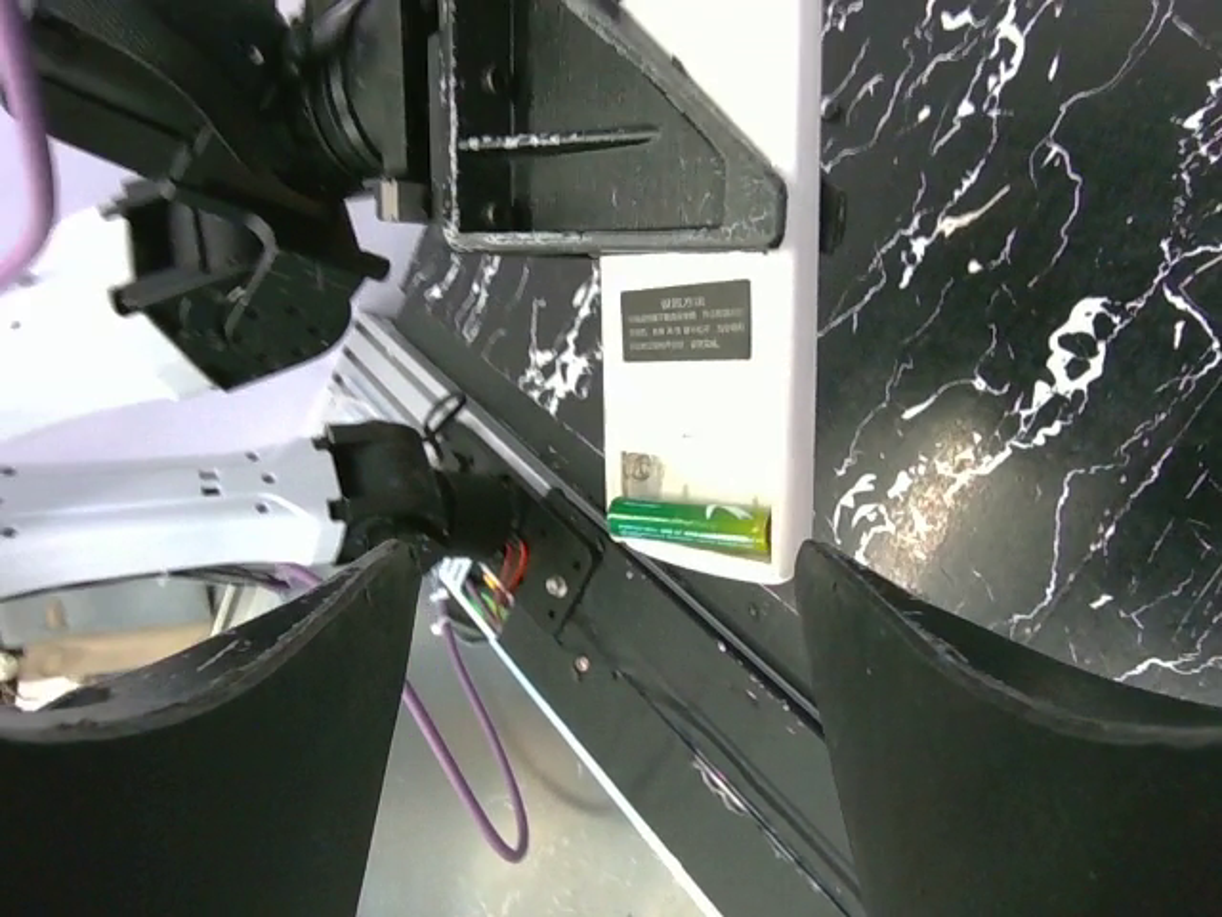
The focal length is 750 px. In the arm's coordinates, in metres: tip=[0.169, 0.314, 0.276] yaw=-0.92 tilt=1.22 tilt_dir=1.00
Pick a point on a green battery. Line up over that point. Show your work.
Green battery: pixel (688, 522)
Where the gripper would land: (714, 572)
Error right in the image: about -0.004 m
Error up in the image: about 0.012 m
Image right, in the arm's axes = (cos(yaw), sin(yaw)) = (cos(-0.92), sin(-0.92)) = (0.606, -0.796)
Image up, in the arm's axes = (-sin(yaw), cos(yaw)) = (0.796, 0.606)
Move = error right * image right + error up * image up = -0.004 * (0.606, -0.796) + 0.012 * (0.796, 0.606) = (0.007, 0.010) m
Goal = tip + move = (0.169, 0.314) + (0.007, 0.010) = (0.176, 0.324) m
Distance to move = sqrt(0.007^2 + 0.010^2) = 0.012 m
Lined up before the move (within 0.02 m)? 0.012 < 0.02, so yes
